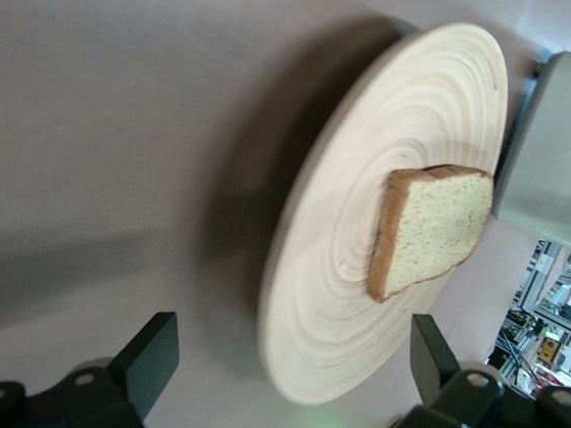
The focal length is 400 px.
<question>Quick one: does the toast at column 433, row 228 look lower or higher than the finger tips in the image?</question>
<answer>Higher</answer>
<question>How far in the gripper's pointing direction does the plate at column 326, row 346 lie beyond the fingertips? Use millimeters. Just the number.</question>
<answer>125</answer>
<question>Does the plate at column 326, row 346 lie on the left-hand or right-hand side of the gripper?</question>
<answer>right</answer>
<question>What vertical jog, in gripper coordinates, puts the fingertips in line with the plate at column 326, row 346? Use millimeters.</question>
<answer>68 down</answer>
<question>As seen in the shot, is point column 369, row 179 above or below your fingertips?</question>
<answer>Above</answer>
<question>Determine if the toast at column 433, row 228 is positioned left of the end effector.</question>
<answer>No</answer>
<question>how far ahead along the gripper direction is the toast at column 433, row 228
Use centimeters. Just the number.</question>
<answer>18.5</answer>
